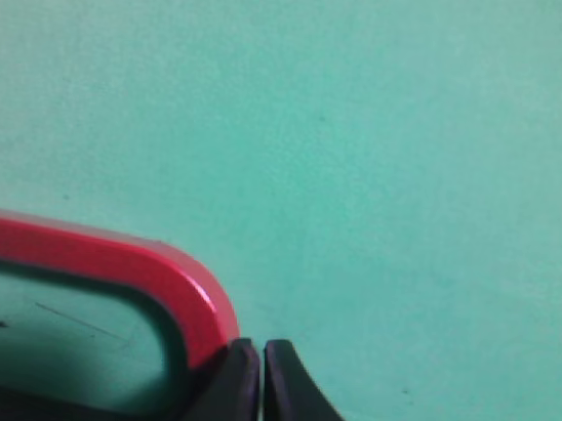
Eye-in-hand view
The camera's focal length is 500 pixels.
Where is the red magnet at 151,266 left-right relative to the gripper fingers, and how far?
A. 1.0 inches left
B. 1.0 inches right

A.

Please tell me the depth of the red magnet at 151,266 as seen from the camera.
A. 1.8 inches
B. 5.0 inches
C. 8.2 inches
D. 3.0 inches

B.

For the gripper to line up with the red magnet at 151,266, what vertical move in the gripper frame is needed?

0.4 inches up.

